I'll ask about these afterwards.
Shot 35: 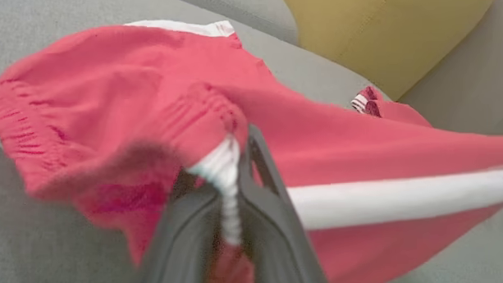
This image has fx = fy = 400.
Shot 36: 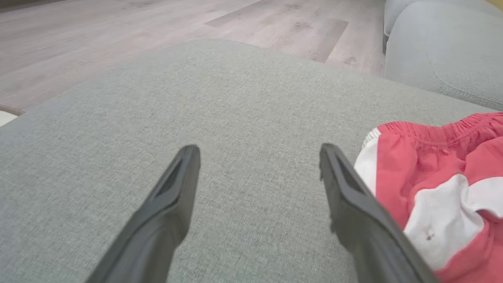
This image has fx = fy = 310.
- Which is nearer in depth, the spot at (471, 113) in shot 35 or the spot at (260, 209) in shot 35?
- the spot at (260, 209) in shot 35
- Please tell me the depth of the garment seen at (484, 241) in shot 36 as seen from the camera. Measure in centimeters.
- about 17.6cm
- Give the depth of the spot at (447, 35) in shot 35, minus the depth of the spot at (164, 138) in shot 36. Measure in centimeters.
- 59.5cm
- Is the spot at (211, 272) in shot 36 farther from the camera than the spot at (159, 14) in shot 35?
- no
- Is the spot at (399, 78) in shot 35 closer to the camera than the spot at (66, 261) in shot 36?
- no
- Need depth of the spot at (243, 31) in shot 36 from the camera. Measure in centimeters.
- about 168.8cm
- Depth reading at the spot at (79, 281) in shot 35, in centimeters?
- about 18.4cm
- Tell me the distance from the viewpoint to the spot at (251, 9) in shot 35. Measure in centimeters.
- about 71.3cm
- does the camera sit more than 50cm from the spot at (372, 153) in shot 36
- no
